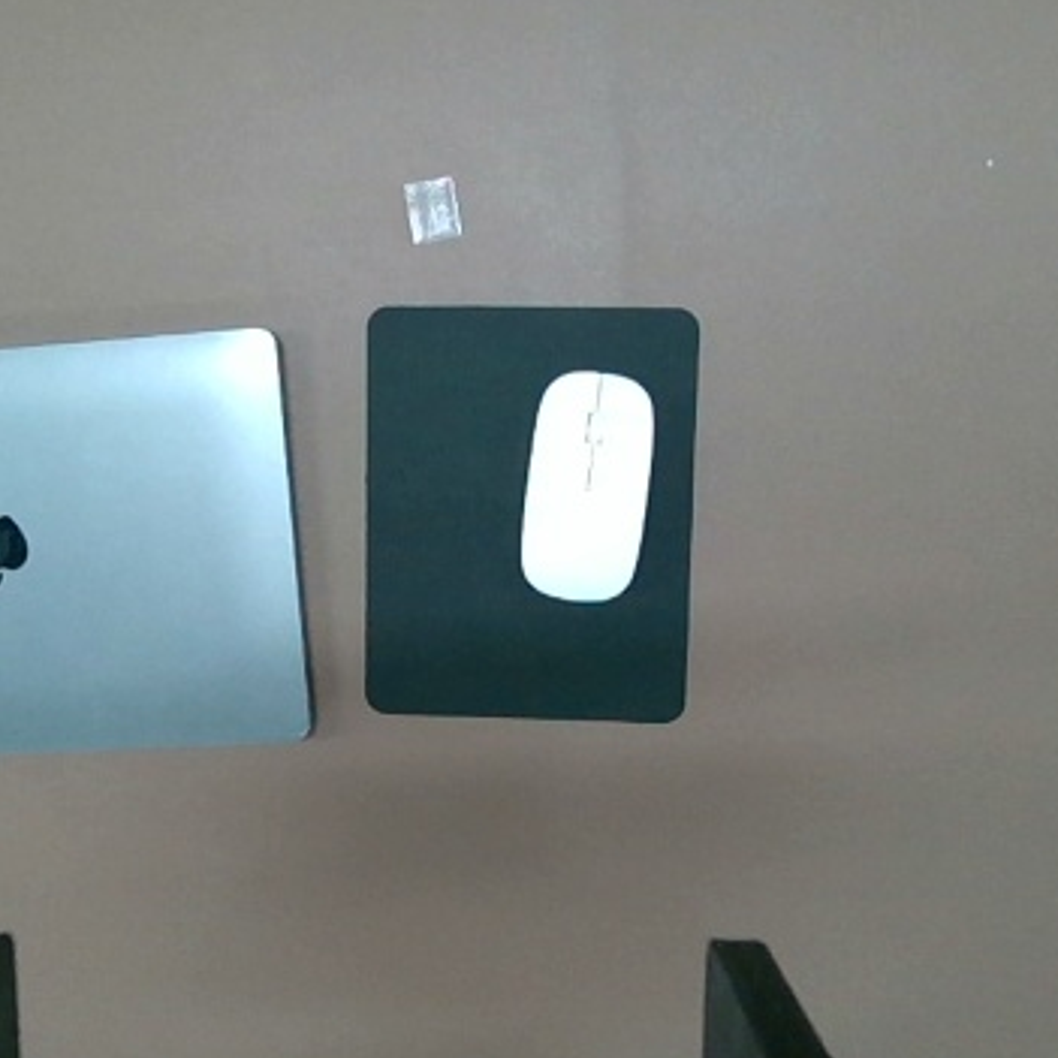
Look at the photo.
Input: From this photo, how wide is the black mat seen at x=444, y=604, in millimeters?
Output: 164 mm
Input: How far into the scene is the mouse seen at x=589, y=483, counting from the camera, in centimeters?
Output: 58.6 cm
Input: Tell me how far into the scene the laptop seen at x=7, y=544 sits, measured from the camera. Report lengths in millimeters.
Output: 605 mm
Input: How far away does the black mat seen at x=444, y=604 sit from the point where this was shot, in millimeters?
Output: 600 mm
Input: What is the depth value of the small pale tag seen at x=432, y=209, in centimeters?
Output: 57.7 cm
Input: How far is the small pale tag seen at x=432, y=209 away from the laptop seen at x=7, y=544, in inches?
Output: 10.9 in
